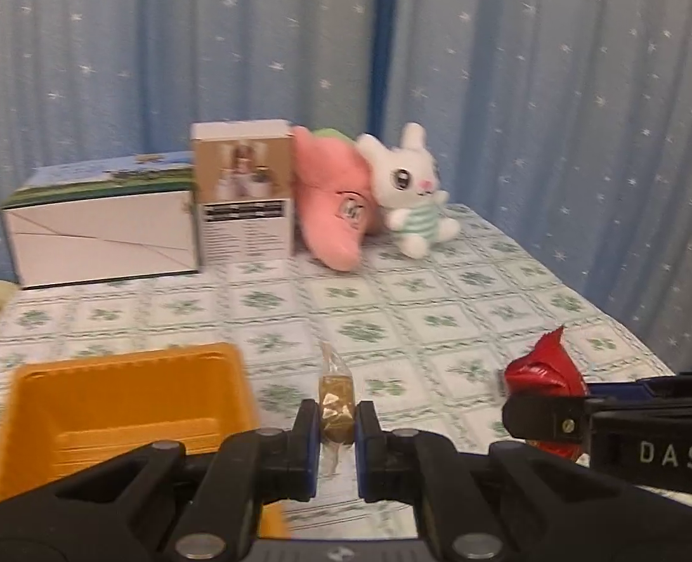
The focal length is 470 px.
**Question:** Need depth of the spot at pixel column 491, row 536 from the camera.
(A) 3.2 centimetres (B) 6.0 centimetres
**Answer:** B

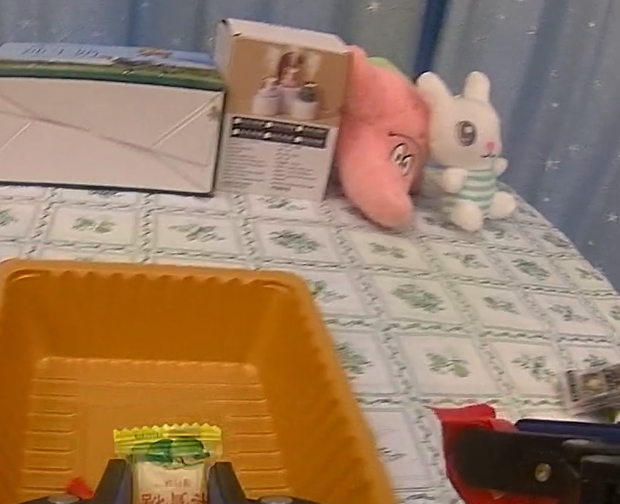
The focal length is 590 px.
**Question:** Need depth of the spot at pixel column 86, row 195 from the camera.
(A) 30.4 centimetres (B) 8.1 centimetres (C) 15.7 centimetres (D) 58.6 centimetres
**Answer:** D

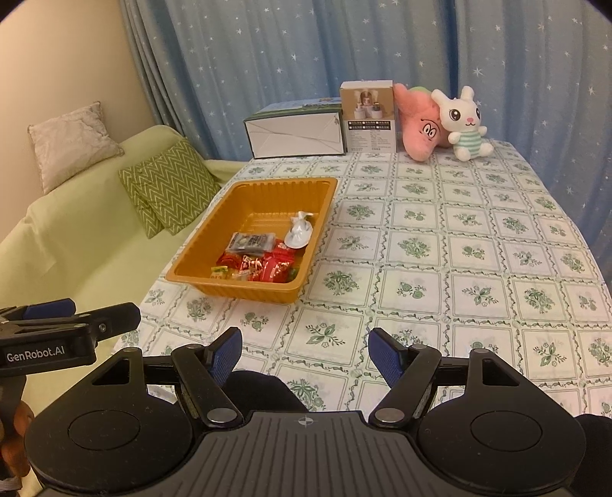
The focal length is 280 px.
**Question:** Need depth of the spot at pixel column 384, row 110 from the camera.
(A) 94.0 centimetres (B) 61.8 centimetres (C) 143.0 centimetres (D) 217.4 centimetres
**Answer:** B

